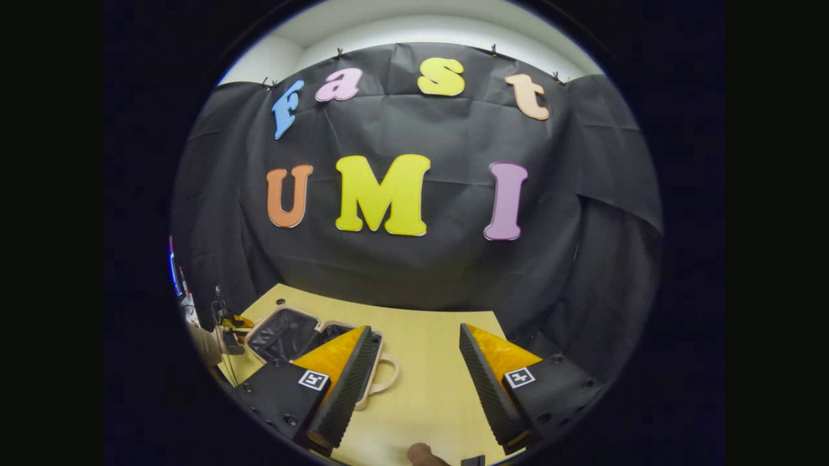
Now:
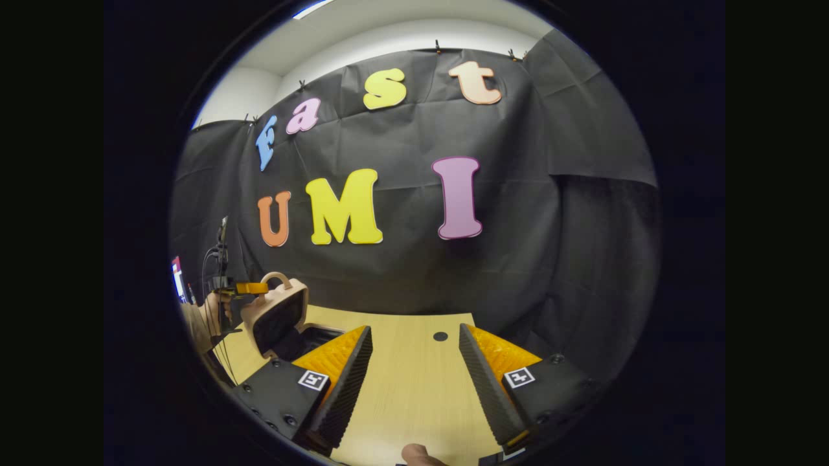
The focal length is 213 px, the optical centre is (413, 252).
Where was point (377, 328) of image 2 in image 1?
[403, 324]
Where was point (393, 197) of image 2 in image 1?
[442, 190]
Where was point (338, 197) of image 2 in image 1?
[379, 180]
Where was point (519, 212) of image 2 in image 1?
[550, 222]
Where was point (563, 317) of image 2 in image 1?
[569, 321]
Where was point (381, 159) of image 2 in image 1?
[433, 148]
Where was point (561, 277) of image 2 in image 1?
[572, 285]
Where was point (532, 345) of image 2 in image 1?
[536, 345]
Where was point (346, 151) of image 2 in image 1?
[394, 131]
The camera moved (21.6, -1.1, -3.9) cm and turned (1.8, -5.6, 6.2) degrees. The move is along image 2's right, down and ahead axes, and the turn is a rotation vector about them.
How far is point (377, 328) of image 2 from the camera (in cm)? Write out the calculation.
Match in image 1: (403, 324)
Lens distortion: too large to triangulate
Depth ≈ 80.8 cm
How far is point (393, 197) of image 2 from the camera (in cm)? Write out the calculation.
Match in image 1: (442, 190)
Lens distortion: too large to triangulate
Depth ≈ 76.2 cm
